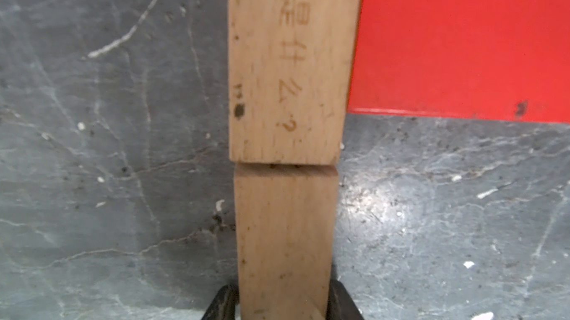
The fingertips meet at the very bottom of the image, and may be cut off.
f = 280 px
### In the left-right direction, how far is the red block from the fingers? (in cm)
right 4.1

### Homework: given the wrist camera view, must the robot's hand move up or down to point directly at the red block?
up

